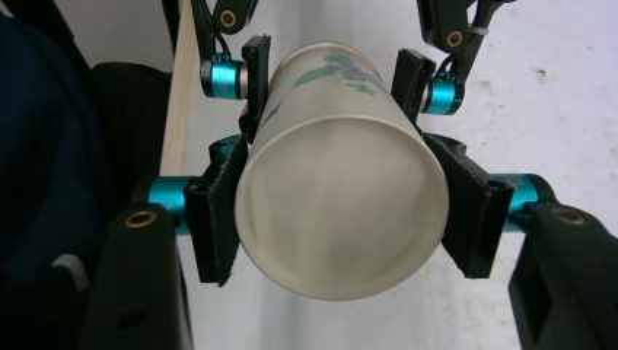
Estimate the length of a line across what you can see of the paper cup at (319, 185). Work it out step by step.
True size ~ 5.0 cm
Opposite edges: (241, 238), (409, 125)
Apparent size = sqrt((409 - 241)**2 + (238 - 125)**2) = 202 px
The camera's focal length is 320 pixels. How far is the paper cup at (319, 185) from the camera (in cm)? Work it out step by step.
Distance from the camera = focal length * true size / apparent size = 320 * 5.0 / 202 = 7.9 cm
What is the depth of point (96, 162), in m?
0.25
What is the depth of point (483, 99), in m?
0.23
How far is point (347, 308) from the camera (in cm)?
17.1
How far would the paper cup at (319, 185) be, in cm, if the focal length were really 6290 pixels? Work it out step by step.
Distance from the camera = focal length * true size / apparent size = 6290 * 5.0 / 202 = 155.7 cm
